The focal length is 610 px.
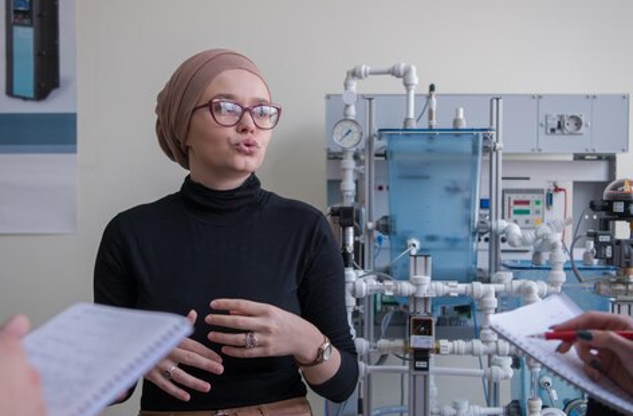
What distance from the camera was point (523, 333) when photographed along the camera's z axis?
84cm

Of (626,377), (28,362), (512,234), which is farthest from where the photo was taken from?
(512,234)

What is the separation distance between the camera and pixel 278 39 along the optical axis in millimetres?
2560

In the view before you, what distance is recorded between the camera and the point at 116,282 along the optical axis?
1080 millimetres

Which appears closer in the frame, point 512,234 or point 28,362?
point 28,362

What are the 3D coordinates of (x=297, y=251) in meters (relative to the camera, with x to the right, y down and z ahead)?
(-0.04, 0.08, 1.10)

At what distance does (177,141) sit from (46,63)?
1.70 meters

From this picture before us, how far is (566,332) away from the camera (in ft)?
2.73

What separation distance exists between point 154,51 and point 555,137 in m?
1.66

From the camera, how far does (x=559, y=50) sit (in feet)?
8.40

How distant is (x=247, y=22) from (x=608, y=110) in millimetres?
1460

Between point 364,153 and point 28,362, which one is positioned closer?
point 28,362

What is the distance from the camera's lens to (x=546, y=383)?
203cm

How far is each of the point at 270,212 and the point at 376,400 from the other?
1.67 m

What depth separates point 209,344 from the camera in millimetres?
1024

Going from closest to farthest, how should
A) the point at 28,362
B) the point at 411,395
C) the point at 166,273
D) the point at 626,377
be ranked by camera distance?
1. the point at 28,362
2. the point at 626,377
3. the point at 166,273
4. the point at 411,395

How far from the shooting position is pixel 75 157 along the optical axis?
2.58m

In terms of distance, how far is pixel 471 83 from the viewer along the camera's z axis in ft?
8.38

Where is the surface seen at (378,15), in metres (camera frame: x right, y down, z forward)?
(0.26, -0.79, 2.55)

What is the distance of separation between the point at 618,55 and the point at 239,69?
2.02 meters

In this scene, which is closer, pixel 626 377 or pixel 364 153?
pixel 626 377

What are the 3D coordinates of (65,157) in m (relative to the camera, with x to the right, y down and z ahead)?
(-1.07, -0.22, 2.57)

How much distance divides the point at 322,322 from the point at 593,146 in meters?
1.70
